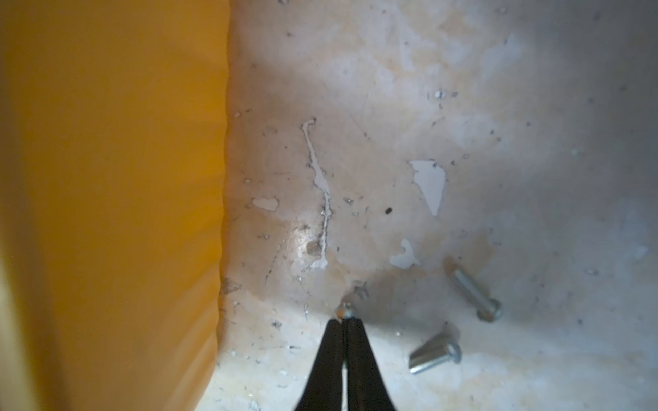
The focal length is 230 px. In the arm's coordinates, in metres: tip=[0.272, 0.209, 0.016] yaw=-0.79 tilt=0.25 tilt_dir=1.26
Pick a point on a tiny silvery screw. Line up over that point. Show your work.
Tiny silvery screw: pixel (346, 309)
Spot straight below the gripper: (343, 336)
Offset right in the image ≈ 0.001 m
Offset up in the image ≈ 0.006 m
Image right, in the arm's axes = (cos(yaw), sin(yaw)) = (cos(-0.79), sin(-0.79)) = (0.704, -0.710)
Image up, in the arm's axes = (-sin(yaw), cos(yaw)) = (0.710, 0.704)
Move = offset right × image right + offset up × image up = 0.001 × (0.704, -0.710) + 0.006 × (0.710, 0.704) = (0.005, 0.004) m
Target = tip + move = (0.272, 0.209) + (0.005, 0.004) = (0.277, 0.213) m
Length of the move = √(0.005² + 0.004²) = 0.006 m
Lined up before moving (within 0.02 m)? 0.006 < 0.02, so yes
